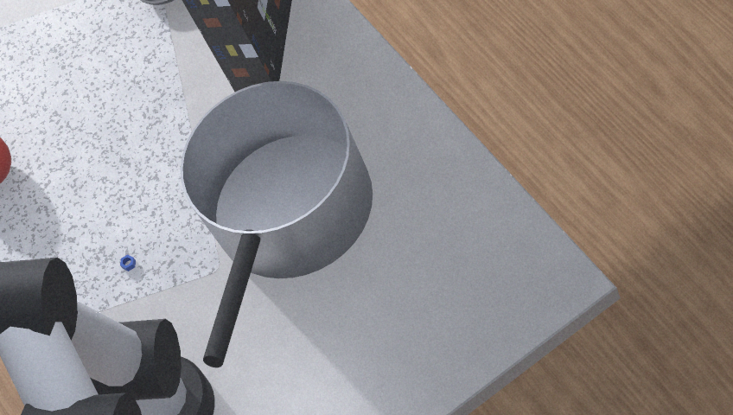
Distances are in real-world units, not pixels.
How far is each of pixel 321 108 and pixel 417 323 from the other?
0.919ft

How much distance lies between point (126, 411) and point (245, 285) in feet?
1.239

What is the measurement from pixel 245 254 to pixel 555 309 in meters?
0.345

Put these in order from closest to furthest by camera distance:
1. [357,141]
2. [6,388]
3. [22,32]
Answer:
[357,141]
[22,32]
[6,388]

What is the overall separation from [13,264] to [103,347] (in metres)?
0.180

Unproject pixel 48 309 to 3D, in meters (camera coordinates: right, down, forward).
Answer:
(-0.292, 0.093, 1.800)

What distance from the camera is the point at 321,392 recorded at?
2.177m

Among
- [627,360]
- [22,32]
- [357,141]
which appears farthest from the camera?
[627,360]

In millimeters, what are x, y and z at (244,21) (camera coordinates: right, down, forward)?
(-143, -217, 2284)

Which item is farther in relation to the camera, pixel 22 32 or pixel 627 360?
pixel 627 360

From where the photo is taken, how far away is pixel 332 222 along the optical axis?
220.1 centimetres

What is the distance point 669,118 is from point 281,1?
2.780 feet

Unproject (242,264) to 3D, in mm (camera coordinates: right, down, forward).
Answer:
(-136, 62, 2141)

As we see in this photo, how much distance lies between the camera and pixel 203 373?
222.8 cm

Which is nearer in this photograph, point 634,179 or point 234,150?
point 234,150

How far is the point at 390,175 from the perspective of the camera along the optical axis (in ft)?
7.531

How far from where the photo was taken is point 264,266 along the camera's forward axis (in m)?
2.242

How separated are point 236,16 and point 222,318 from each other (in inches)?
14.79

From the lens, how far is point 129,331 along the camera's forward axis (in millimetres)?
2044

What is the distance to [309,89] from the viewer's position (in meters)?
2.245

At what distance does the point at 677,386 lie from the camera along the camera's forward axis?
9.219ft

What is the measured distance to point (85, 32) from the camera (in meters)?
2.522

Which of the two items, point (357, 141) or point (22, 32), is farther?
point (22, 32)
